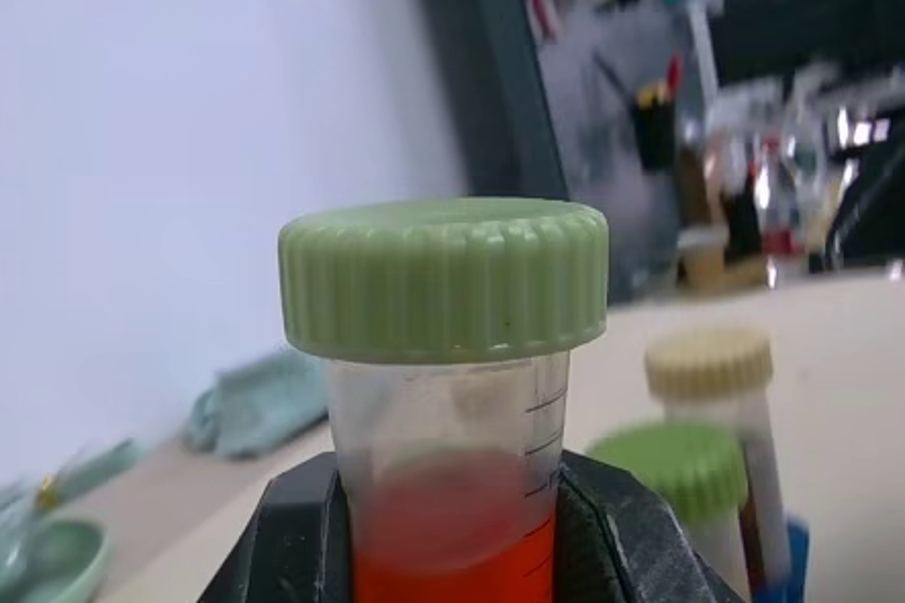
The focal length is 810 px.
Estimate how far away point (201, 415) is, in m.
0.70
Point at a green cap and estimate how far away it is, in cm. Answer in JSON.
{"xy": [466, 281], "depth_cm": 6.9}
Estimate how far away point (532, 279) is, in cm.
7.0
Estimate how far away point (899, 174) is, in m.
0.16
